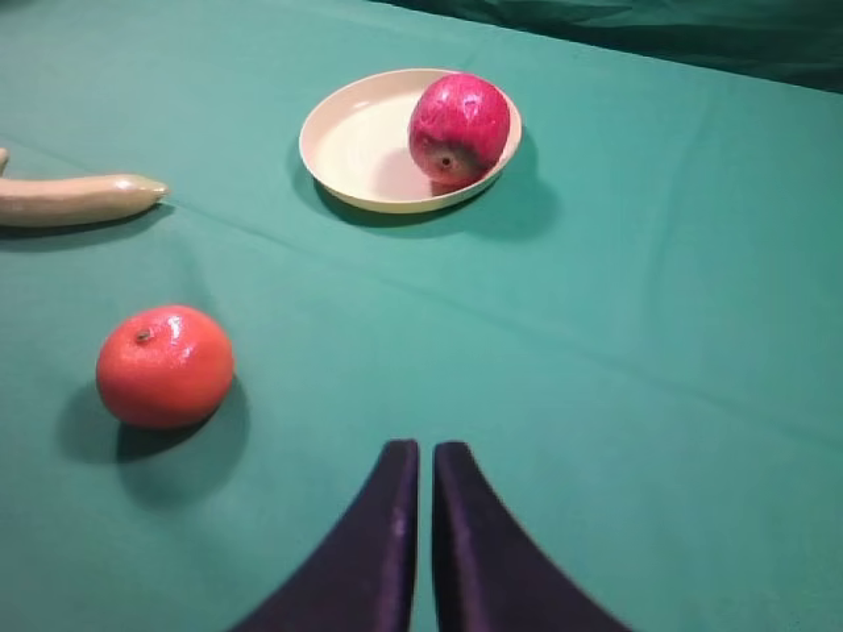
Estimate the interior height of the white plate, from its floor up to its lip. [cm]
1.7 cm

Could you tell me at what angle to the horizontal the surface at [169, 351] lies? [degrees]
19°

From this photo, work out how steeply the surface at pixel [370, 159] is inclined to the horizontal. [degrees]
1°

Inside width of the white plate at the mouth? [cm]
17.1 cm

